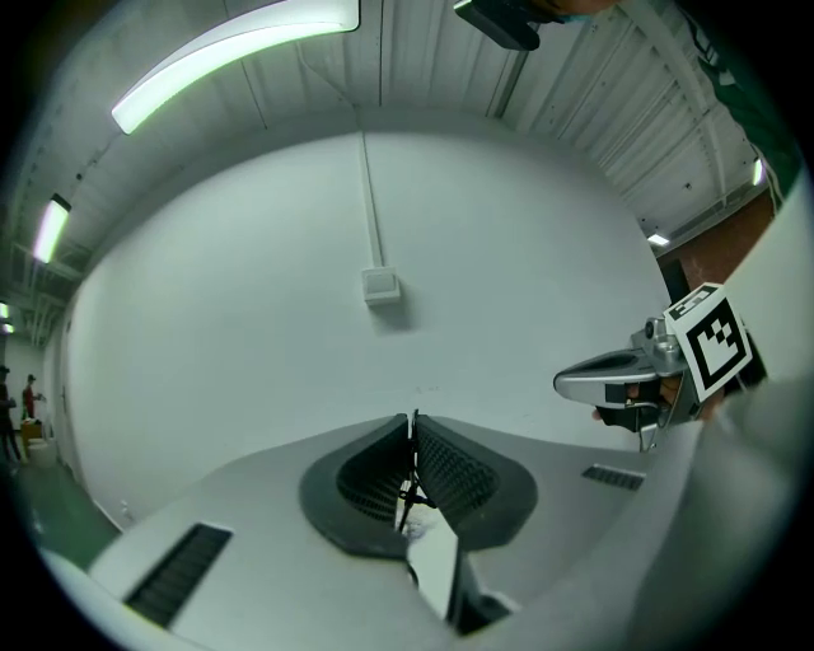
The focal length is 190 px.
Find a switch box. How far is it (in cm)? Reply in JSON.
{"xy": [380, 286], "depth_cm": 44.1}
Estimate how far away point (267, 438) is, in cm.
37.9
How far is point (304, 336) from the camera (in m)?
0.44
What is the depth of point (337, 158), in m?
0.60
